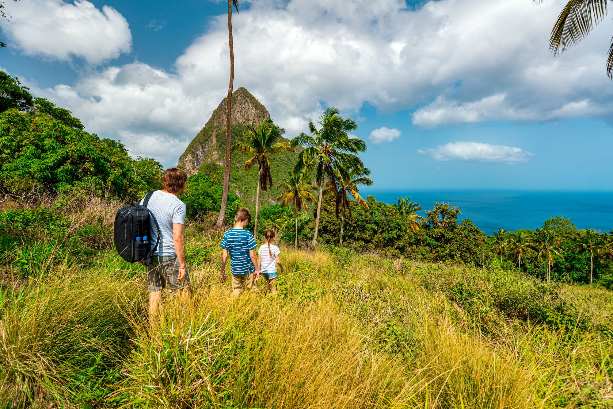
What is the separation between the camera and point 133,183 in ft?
47.8

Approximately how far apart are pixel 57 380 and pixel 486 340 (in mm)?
4072

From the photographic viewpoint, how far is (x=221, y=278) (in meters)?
3.51

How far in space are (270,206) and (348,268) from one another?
3264 cm

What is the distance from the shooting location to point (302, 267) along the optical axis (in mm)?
6043

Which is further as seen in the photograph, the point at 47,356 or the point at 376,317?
the point at 376,317

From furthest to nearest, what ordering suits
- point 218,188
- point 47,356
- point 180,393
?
point 218,188, point 47,356, point 180,393

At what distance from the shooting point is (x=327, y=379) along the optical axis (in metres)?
1.69

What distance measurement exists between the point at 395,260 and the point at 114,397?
9316 mm

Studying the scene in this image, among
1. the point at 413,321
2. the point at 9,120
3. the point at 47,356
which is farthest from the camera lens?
the point at 9,120

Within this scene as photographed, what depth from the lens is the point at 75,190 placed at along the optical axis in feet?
19.9

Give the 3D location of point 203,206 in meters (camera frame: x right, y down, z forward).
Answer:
(-11.63, 0.17, 26.53)

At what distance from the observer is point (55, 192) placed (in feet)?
26.5

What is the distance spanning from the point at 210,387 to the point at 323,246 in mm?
16602

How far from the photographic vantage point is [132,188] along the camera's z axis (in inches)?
537

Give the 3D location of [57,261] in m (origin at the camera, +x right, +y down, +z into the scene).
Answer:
(-3.69, 0.85, 3.48)

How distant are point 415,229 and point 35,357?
30248mm

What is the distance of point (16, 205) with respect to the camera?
4.90 metres

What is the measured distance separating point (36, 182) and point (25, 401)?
8.94 metres

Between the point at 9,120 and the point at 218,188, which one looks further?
the point at 218,188

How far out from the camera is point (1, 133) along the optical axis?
865 cm

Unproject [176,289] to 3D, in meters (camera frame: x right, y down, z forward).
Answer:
(-1.48, 0.97, 2.68)

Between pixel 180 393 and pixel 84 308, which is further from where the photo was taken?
pixel 84 308
